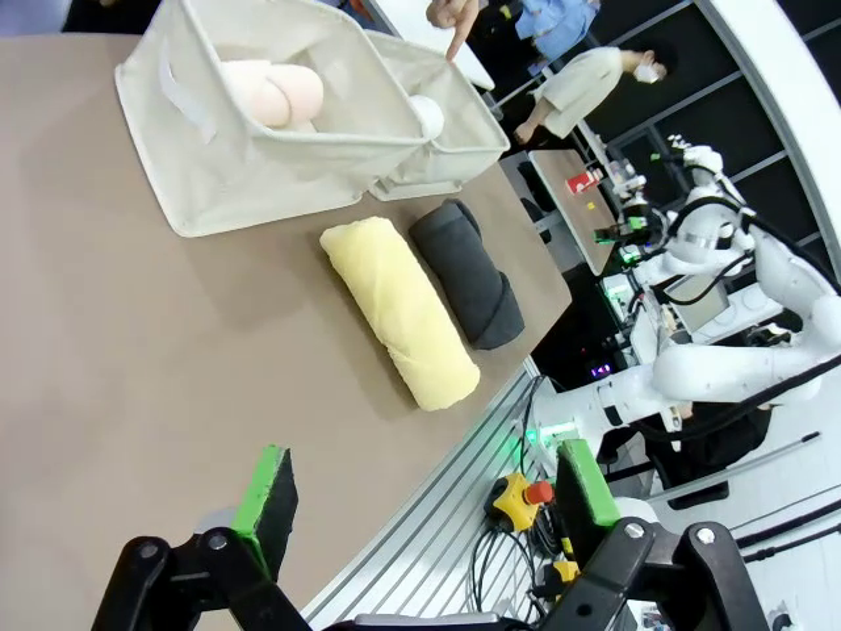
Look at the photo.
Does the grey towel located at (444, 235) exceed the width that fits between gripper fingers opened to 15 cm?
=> Nope.
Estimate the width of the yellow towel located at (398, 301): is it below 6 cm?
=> Nope.
